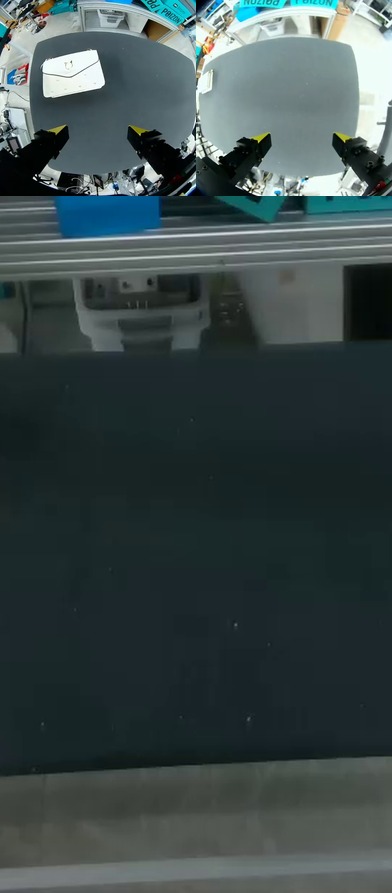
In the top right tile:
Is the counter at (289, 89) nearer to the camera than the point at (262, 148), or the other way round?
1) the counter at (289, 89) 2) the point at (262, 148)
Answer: 2
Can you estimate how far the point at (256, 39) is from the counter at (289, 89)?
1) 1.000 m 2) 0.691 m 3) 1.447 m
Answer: 3
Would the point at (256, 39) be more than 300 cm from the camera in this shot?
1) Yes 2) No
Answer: 2
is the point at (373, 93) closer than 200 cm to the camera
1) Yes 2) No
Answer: 1
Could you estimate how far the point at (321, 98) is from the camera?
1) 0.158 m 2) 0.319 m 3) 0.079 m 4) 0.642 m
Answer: 2
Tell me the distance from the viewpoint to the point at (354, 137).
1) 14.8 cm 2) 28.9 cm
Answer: 2
